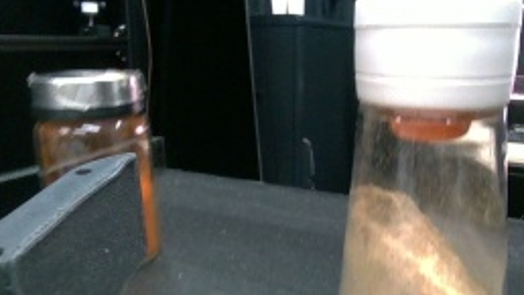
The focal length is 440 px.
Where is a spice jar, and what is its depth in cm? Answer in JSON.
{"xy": [437, 33], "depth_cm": 13.6}
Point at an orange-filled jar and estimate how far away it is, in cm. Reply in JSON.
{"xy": [88, 102], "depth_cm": 21.7}
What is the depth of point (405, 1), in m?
0.137
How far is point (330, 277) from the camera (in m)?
0.233
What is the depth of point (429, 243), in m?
0.148
